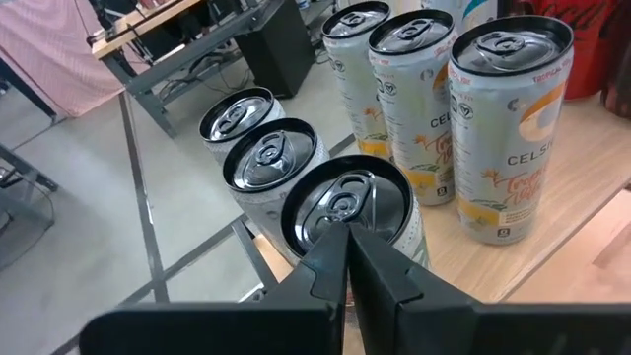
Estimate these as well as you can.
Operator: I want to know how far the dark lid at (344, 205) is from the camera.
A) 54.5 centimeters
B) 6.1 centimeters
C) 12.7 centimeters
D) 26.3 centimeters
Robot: C
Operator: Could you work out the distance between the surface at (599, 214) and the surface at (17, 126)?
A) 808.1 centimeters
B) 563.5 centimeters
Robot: B
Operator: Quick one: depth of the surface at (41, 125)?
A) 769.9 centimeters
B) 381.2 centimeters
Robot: B
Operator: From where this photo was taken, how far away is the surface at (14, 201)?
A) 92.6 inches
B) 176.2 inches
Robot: A
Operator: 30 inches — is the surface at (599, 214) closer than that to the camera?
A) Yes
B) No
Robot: A
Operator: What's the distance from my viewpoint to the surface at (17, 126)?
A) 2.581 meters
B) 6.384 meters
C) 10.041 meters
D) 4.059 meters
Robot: D
